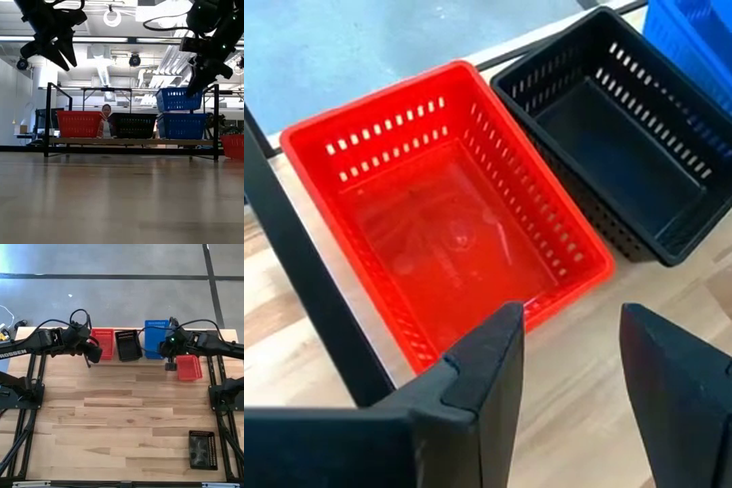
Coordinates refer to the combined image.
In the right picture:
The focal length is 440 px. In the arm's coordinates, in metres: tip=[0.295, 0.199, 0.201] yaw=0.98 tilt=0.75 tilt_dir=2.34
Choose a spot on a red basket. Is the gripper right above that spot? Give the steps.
Red basket: at (435, 216)
Spot straight below the gripper: (497, 389)
Gap right in the image ≈ -0.049 m
Gap up in the image ≈ 0.104 m
Image right, in the arm's axes = (cos(yaw), sin(yaw)) = (cos(0.98), sin(0.98)) = (0.557, 0.830)
Image up, in the arm's axes = (-sin(yaw), cos(yaw)) = (-0.830, 0.557)
Move = gap right · image right + gap up · image up = -0.049 · (0.557, 0.830) + 0.104 · (-0.830, 0.557) = (-0.114, 0.017) m
Goal = tip + move = (0.295, 0.199) + (-0.114, 0.017) = (0.181, 0.216) m
Length of the move = √((-0.114)² + 0.017²) = 0.115 m
Lined up (within 0.02 m)? 0.115 ≥ 0.02, so no
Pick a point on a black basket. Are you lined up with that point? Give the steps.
Black basket: at (630, 129)
Spot straight below the gripper: (497, 389)
Gap right in the image ≈ 0.093 m
Gap up in the image ≈ 0.192 m
Image right, in the arm's axes = (cos(yaw), sin(yaw)) = (cos(0.98), sin(0.98)) = (0.557, 0.830)
Image up, in the arm's axes = (-sin(yaw), cos(yaw)) = (-0.830, 0.557)
Move = gap right · image right + gap up · image up = 0.093 · (0.557, 0.830) + 0.192 · (-0.830, 0.557) = (-0.108, 0.184) m
Goal = tip + move = (0.295, 0.199) + (-0.108, 0.184) = (0.187, 0.383) m
Length of the move = √((-0.108)² + 0.184²) = 0.213 m
Lined up (within 0.02 m)? 0.213 ≥ 0.02, so no
